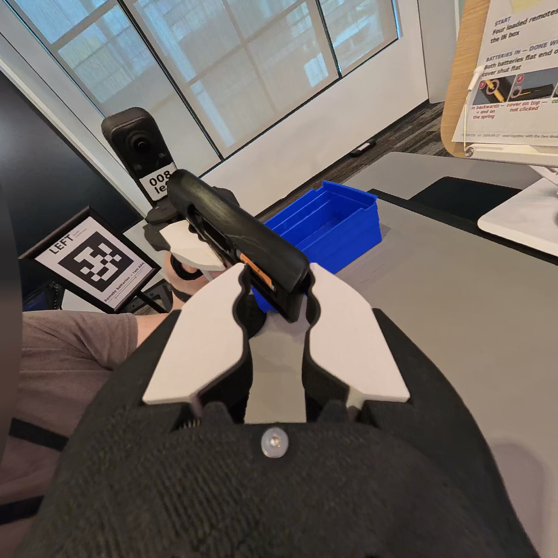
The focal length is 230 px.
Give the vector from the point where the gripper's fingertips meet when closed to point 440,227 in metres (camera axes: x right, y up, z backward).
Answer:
(0.301, 0.090, -0.289)

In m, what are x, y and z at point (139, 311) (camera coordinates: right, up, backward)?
(-1.445, -0.338, -2.417)

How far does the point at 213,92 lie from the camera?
2326 mm

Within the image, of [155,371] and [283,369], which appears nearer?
[155,371]

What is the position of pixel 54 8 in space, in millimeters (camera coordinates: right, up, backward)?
(-1742, 2100, -1816)

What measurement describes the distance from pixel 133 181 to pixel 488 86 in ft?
9.397

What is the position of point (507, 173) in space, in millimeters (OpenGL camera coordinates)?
(430, 198, -440)

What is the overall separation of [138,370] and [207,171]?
294.0 cm

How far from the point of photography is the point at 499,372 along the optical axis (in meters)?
0.254

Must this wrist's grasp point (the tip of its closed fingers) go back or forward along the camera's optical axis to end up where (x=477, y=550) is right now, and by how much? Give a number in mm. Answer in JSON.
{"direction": "back", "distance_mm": 108}

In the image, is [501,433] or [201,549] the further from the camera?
[501,433]

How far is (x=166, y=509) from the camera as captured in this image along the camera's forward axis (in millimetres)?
41

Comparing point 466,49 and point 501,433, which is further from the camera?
point 466,49

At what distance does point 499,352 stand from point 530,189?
12.13 inches

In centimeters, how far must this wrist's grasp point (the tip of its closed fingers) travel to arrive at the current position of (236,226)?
3.6

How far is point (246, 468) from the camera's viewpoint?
0.046 metres

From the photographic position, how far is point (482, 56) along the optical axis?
0.281 meters

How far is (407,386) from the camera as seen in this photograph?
0.065 m

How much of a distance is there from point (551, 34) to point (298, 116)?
9.150 feet

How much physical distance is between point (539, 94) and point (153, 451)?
0.421 meters

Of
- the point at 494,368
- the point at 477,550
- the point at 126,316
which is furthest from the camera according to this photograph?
the point at 126,316

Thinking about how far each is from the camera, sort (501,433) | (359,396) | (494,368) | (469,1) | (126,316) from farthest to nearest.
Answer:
(126,316) → (469,1) → (494,368) → (501,433) → (359,396)

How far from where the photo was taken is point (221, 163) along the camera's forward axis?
2.588 metres

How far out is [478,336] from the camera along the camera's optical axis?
0.940 feet

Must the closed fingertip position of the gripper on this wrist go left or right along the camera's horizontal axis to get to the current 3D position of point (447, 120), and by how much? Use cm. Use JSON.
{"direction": "right", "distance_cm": 25.0}

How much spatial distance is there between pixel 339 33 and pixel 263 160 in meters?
1.399

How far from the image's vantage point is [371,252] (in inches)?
18.88
